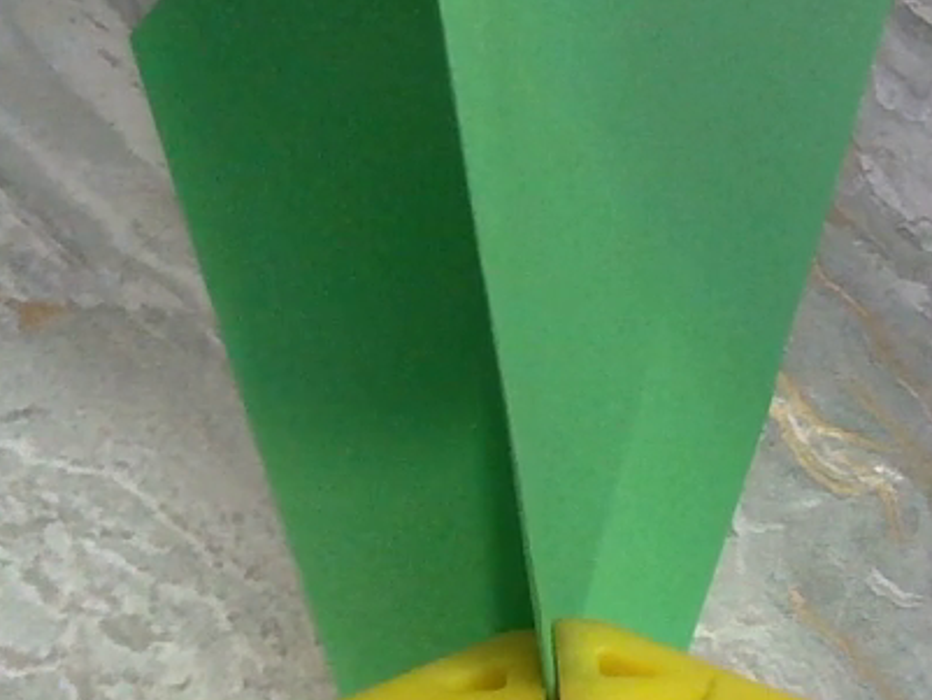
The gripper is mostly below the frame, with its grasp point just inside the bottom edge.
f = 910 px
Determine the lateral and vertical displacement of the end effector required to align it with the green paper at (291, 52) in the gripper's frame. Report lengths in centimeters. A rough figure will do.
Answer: 3 to the left, 5 up
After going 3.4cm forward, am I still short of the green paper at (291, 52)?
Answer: yes
